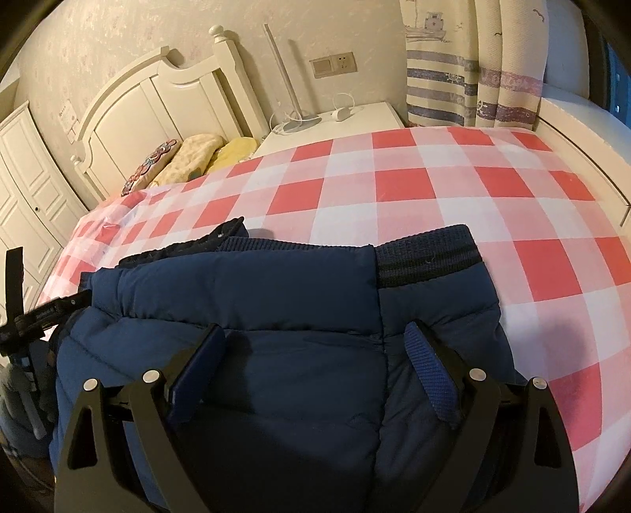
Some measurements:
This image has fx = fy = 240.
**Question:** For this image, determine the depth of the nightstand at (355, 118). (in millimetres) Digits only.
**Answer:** 754

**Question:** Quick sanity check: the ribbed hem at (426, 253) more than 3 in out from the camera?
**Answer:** yes

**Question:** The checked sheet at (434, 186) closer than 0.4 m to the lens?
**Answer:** yes

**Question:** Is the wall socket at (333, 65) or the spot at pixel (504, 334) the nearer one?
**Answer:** spot at pixel (504, 334)

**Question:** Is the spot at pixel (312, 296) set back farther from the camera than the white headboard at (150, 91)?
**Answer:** no

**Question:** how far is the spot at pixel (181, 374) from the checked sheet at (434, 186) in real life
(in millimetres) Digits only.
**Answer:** 246

